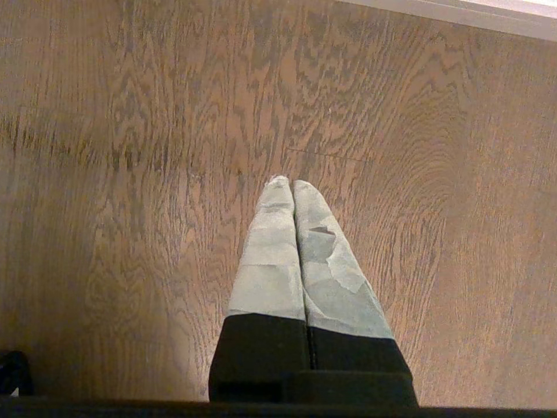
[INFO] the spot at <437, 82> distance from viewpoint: 56.4 centimeters
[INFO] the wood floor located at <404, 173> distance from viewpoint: 57.2 centimeters
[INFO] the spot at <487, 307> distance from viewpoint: 60.6 centimeters
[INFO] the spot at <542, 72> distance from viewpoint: 57.9 centimeters
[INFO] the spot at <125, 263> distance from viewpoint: 54.0 centimeters
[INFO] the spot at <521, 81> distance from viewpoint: 57.7 centimeters
